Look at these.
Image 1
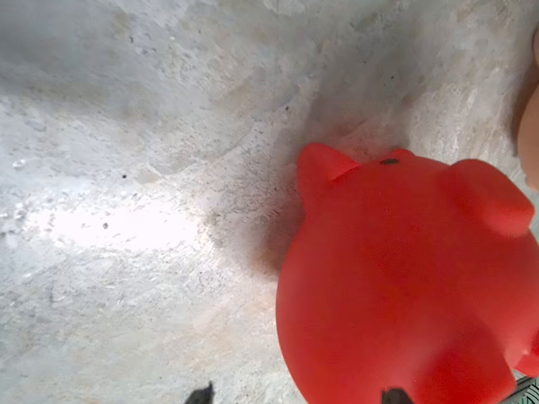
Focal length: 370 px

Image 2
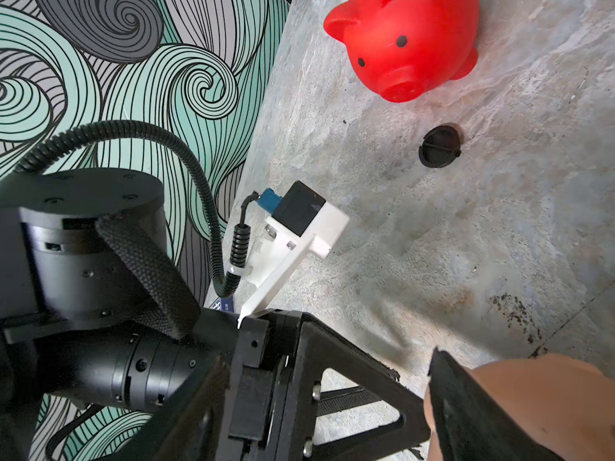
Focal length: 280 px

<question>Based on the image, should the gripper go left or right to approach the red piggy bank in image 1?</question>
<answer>right</answer>
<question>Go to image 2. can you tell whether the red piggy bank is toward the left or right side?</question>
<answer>right</answer>
